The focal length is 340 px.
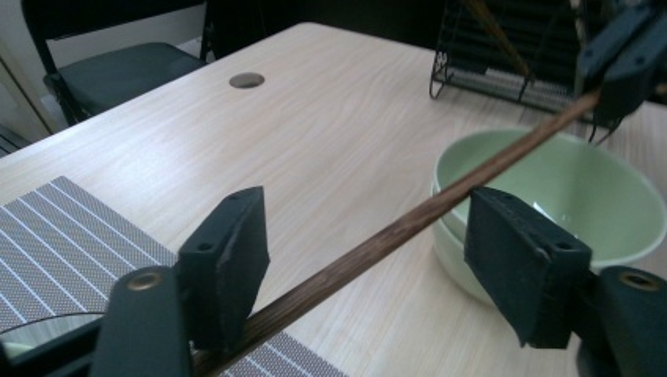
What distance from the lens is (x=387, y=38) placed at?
1.181 meters

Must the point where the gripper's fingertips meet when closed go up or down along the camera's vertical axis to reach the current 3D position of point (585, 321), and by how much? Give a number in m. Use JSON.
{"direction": "down", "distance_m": 0.017}

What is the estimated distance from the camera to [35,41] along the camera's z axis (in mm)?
695

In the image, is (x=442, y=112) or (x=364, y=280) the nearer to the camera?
(x=364, y=280)

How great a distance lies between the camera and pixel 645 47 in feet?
0.390

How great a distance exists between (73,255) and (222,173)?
0.135 m

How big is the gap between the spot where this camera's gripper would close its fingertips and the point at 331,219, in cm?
18.1

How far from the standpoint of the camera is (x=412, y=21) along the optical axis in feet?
3.552

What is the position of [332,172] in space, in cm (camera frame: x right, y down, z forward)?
(-0.2, -1.6, 33.8)

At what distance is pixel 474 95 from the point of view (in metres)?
0.460

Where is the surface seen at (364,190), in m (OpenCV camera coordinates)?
(0.028, 0.002, 0.319)

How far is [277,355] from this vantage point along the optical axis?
0.689ft

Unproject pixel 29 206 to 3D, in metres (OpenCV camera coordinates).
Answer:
(-0.269, 0.016, 0.298)

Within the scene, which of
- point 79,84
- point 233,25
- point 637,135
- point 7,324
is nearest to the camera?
point 7,324

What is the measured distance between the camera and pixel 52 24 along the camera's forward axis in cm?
69.1

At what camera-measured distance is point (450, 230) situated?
20.1 centimetres

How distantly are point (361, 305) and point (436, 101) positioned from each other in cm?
30.7

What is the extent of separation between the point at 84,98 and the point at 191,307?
106.1cm

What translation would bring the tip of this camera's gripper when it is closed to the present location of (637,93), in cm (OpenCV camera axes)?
(9.9, -4.1, 0.7)

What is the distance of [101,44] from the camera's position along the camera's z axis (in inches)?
50.65

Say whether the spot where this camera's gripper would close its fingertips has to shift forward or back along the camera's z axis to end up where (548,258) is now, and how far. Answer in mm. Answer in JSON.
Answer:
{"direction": "back", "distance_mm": 48}

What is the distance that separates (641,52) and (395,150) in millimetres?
251

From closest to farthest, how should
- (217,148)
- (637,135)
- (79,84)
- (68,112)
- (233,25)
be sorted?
1. (217,148)
2. (637,135)
3. (68,112)
4. (79,84)
5. (233,25)

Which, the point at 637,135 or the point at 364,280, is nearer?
the point at 364,280

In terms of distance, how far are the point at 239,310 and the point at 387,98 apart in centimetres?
41.0

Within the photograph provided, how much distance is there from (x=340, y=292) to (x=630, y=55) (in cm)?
20.0

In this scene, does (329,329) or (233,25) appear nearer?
(329,329)
